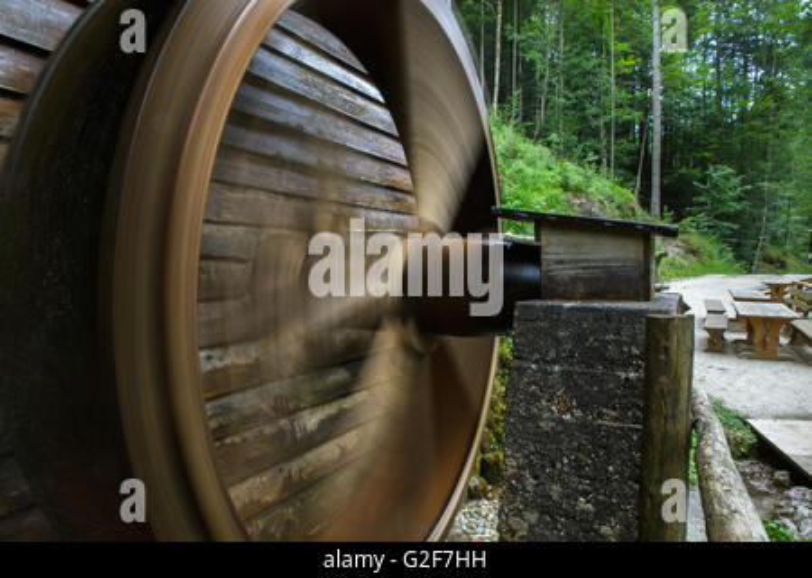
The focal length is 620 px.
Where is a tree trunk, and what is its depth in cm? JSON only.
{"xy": [720, 481], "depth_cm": 277.3}
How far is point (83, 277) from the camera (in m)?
2.109
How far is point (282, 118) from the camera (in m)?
2.857
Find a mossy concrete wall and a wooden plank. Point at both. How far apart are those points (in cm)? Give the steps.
Mossy concrete wall: pixel (576, 421), depth ≈ 238.3 cm
Wooden plank: pixel (664, 421), depth ≈ 231.9 cm
Difference in the image plane ≈ 31.2 cm
Depth difference = 238.3 − 231.9 = 6.4 cm
Distance = √(difference in the image plane² + depth difference²) = √(31.2² + 6.4²) = 31.8 cm
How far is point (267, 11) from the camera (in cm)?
211.4
